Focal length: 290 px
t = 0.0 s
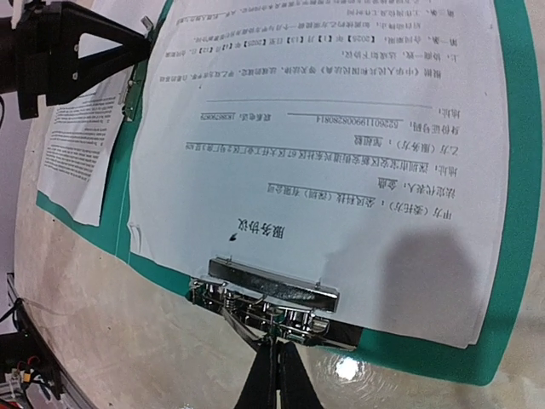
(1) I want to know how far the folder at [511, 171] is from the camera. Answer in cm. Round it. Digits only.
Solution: 9
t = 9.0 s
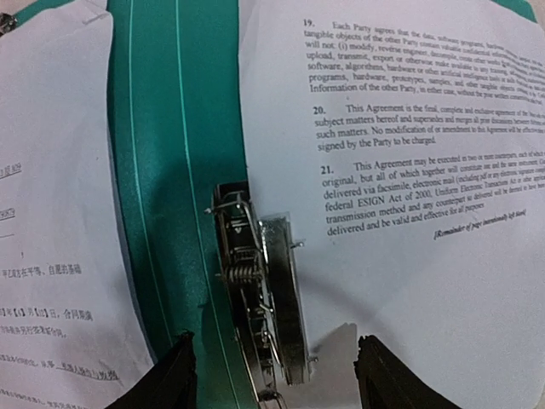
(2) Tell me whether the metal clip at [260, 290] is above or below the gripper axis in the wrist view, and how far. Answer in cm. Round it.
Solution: 2 up
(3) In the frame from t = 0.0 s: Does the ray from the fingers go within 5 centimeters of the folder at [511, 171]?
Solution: no
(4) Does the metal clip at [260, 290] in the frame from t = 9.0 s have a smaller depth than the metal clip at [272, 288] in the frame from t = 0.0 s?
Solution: yes
